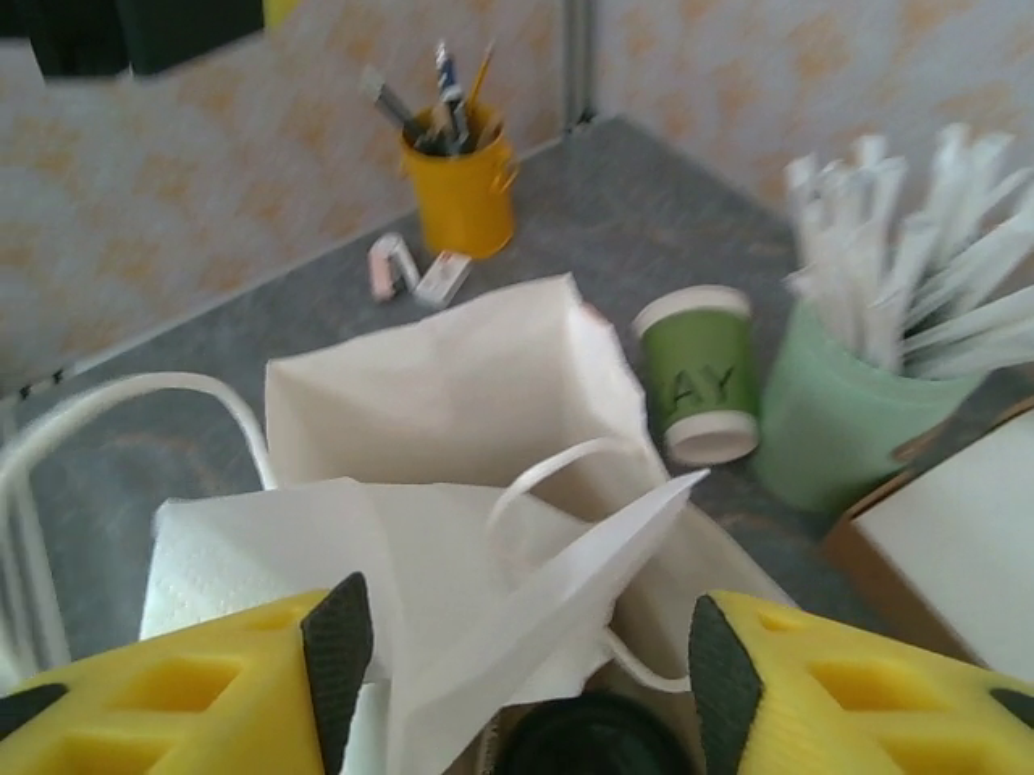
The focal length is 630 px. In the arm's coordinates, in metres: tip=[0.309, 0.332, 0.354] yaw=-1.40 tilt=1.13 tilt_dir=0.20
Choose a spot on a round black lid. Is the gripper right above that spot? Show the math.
Round black lid: at (590, 748)
Where the gripper would land: below the picture
Error right in the picture ≈ 0.016 m
Error up in the picture ≈ 0.014 m
Picture right, in the arm's axes = (cos(yaw), sin(yaw)) = (cos(-1.40), sin(-1.40)) = (0.170, -0.985)
Picture up, in the arm's axes = (-sin(yaw), cos(yaw)) = (0.985, 0.170)
Move = error right · picture right + error up · picture up = 0.016 · (0.170, -0.985) + 0.014 · (0.985, 0.170) = (0.017, -0.013) m
Target = tip + move = (0.309, 0.332) + (0.017, -0.013) = (0.326, 0.319) m
Length of the move = √(0.017² + (-0.013)²) = 0.021 m
Lined up (within 0.02 m)? 0.021 ≥ 0.02, so no
